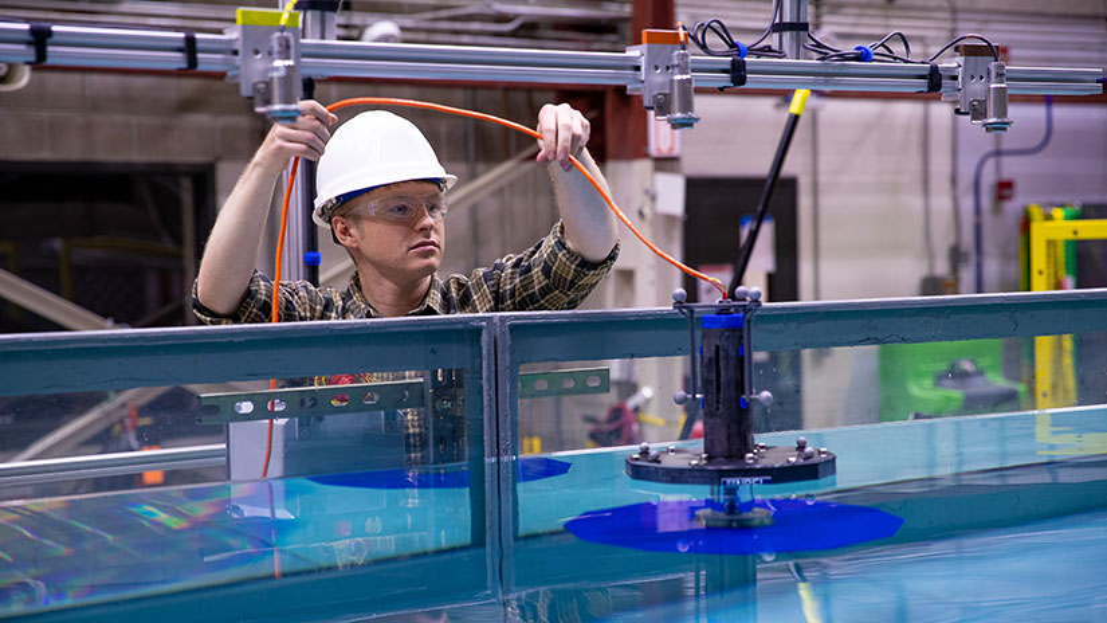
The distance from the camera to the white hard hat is 11.8 feet.
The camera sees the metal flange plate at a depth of 8.7 feet.
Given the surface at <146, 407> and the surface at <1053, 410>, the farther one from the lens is the surface at <1053, 410>.
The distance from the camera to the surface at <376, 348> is 9.0 feet.
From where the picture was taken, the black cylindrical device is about 8.9 feet away.
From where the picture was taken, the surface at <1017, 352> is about 10.9 feet away.
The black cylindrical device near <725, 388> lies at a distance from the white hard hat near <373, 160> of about 3.9 feet.
